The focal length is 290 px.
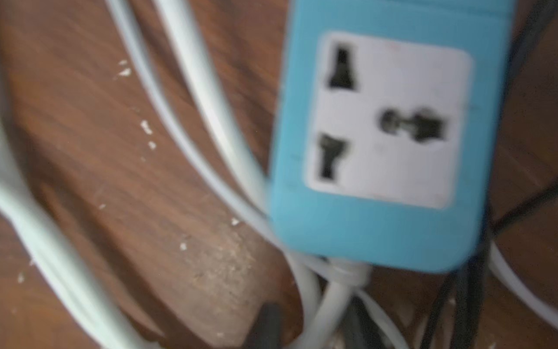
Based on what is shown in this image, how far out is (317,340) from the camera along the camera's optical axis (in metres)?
0.093

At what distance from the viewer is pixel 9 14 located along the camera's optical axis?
0.335ft

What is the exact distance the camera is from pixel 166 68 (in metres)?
0.099

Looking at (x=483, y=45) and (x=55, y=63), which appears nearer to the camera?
(x=483, y=45)

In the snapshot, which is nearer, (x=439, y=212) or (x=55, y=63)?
(x=439, y=212)

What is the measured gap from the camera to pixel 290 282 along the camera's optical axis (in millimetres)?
104

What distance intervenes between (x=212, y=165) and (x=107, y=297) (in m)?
0.052

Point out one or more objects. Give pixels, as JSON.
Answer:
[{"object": "thick white cord", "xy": [340, 284]}]

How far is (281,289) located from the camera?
105 mm

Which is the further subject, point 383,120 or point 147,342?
point 147,342

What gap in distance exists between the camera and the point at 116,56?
100 mm

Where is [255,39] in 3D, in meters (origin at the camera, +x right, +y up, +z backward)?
(-0.007, 0.042, -0.095)

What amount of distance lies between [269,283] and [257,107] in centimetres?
5.7

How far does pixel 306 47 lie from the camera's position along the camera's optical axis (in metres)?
0.066

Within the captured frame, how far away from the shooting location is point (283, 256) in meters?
0.103

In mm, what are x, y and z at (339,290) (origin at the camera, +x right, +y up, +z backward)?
(18, -32, -89)

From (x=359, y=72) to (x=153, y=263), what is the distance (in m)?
0.093

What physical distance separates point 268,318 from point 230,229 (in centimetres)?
3.1
